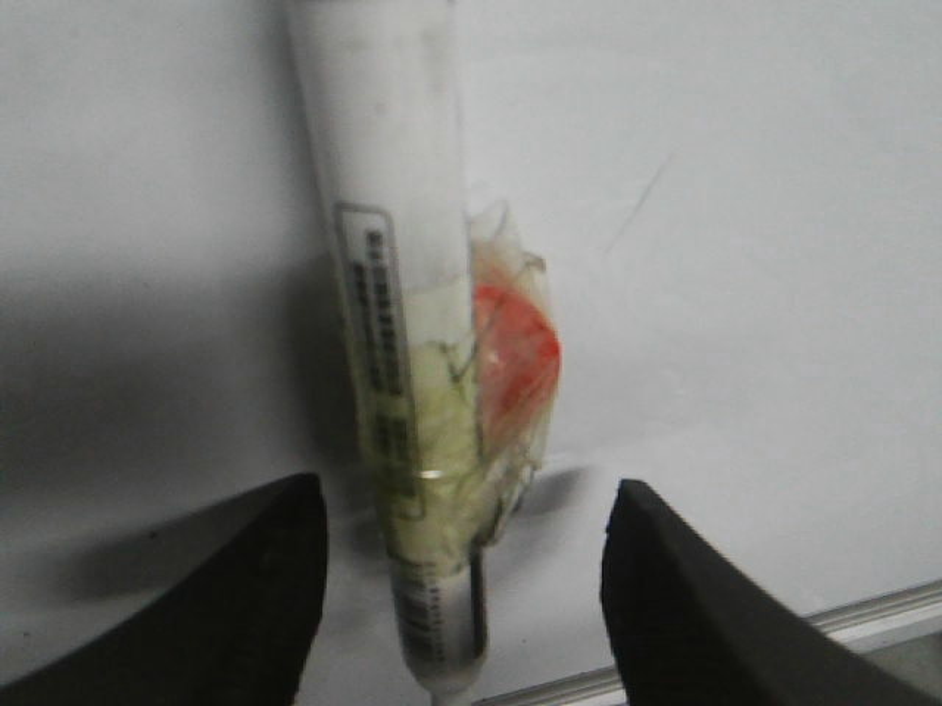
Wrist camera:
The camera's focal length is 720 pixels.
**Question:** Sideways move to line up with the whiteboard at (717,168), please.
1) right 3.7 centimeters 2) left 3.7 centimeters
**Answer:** 1) right 3.7 centimeters

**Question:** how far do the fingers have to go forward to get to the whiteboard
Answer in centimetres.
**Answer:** 1.1 centimeters.

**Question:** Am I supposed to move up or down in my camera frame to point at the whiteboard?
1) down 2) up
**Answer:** 2) up

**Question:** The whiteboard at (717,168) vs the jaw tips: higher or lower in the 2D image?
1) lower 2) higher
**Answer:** 2) higher

